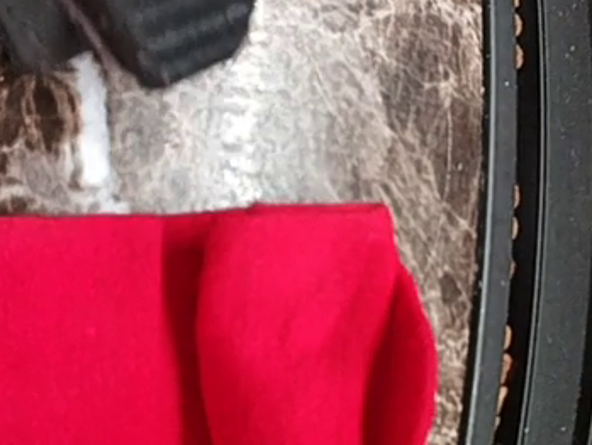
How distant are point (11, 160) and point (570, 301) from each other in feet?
0.405

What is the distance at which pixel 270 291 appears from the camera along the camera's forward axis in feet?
0.246

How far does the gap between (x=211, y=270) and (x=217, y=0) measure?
3.5cm

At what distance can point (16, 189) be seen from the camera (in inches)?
3.15

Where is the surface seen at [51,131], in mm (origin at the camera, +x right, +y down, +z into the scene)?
(-37, -14, 83)

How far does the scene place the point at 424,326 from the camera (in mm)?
77

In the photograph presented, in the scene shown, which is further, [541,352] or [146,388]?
[541,352]

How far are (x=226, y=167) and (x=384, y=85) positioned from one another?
3.6cm

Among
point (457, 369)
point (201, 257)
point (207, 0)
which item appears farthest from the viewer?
point (457, 369)

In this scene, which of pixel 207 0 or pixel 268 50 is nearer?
pixel 207 0

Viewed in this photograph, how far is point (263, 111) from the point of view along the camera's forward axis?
98mm

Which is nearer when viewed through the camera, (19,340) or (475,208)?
(19,340)

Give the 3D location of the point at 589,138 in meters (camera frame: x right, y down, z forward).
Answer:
(0.075, -0.022, 0.135)

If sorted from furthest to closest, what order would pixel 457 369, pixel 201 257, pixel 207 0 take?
pixel 457 369 → pixel 201 257 → pixel 207 0

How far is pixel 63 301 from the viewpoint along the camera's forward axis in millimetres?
78

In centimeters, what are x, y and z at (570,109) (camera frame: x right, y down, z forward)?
(6.8, -2.8, 13.2)

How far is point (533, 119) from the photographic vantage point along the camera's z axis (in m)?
0.128

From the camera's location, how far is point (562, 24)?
0.437 ft

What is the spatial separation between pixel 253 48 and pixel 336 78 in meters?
0.017

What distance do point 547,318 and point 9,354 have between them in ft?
0.367

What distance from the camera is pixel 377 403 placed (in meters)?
0.074

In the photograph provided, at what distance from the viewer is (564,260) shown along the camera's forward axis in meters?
0.129

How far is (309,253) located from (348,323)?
11 millimetres
